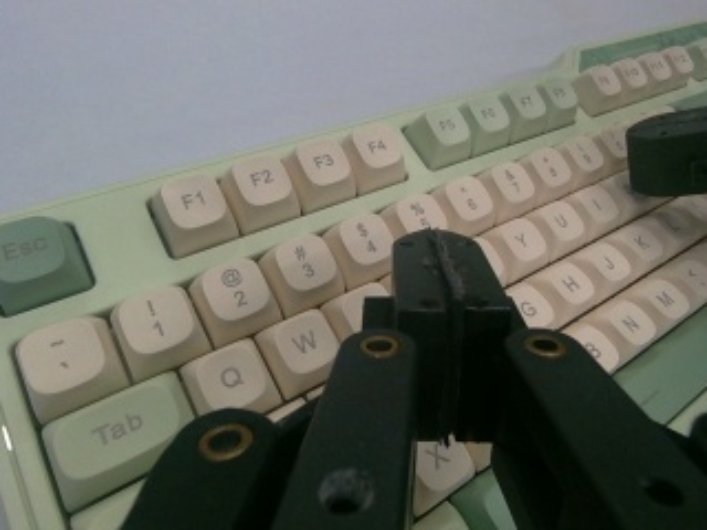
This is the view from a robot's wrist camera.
So how far is the surface at x=149, y=294 from the surface at x=405, y=486?
Answer: 0.083 m
So how far is the surface at x=248, y=405 from the surface at x=416, y=352?
Answer: 0.053 m
So how far is the surface at x=564, y=252 from the surface at x=599, y=144?
Answer: 0.052 m
Work out how far the surface at x=405, y=486 is from the camera's viewpoint.
Answer: 0.048 m
Determine whether the surface at x=564, y=252 is located at a distance greater than 0.07 m from the camera.
Answer: yep
Please tell me whether the surface at x=416, y=352 or the surface at x=599, y=144 is farther from the camera.
Answer: the surface at x=599, y=144
What's the camera's distance to the surface at x=149, y=294?
Answer: 0.112 m
From this vantage point, how far off is the surface at x=626, y=177?
Answer: 0.172 m
